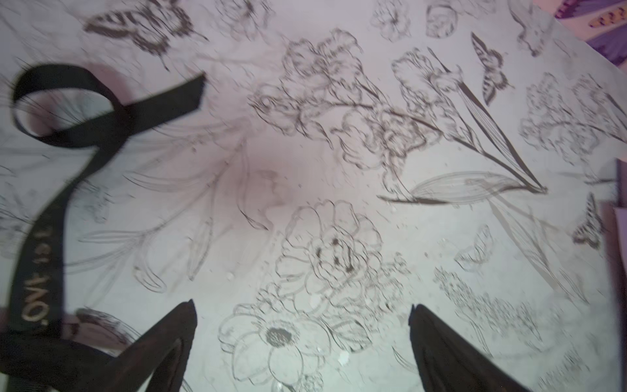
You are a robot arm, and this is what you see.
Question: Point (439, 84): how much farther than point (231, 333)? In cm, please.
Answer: 9.3

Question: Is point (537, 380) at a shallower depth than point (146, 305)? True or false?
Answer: false

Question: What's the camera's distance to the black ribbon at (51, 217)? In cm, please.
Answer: 15.2

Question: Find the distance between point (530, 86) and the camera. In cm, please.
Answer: 32.3

